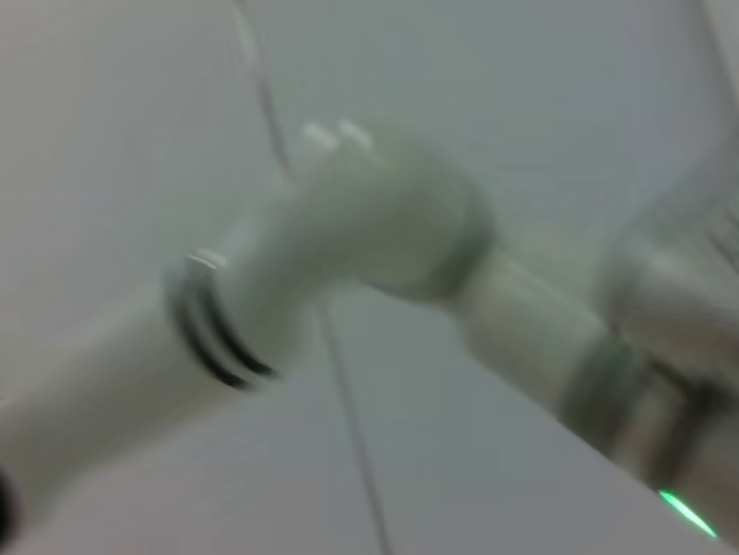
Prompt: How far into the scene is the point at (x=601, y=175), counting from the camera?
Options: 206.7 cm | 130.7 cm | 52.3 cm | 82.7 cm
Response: 82.7 cm

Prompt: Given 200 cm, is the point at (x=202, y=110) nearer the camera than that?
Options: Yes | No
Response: Yes

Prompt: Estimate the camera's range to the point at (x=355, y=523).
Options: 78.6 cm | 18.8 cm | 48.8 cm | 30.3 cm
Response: 78.6 cm

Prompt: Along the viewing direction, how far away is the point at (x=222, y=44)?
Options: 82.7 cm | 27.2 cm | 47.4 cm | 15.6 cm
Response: 82.7 cm

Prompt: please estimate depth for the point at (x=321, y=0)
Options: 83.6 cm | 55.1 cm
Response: 83.6 cm

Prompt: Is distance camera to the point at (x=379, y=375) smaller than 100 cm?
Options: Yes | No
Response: Yes

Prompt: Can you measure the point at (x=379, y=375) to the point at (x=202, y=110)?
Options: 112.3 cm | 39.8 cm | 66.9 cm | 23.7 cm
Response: 23.7 cm

